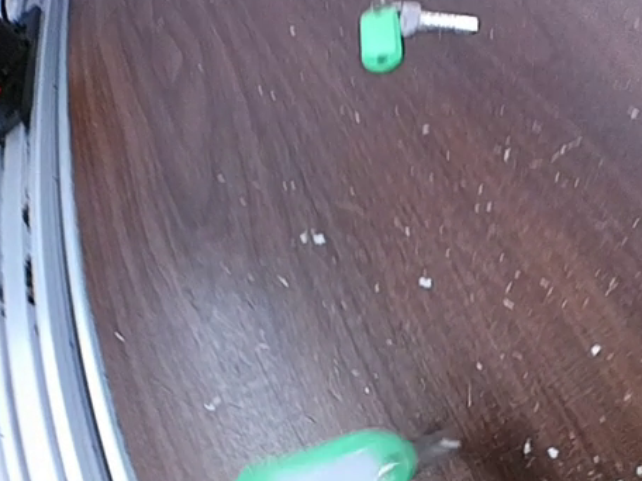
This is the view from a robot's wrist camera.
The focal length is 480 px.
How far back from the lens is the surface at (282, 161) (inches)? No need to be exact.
9 in
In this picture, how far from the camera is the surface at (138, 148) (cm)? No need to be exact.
27 cm
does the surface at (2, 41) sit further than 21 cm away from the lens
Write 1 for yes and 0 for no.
1
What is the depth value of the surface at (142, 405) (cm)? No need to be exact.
20 cm
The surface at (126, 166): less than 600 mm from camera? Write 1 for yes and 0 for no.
1
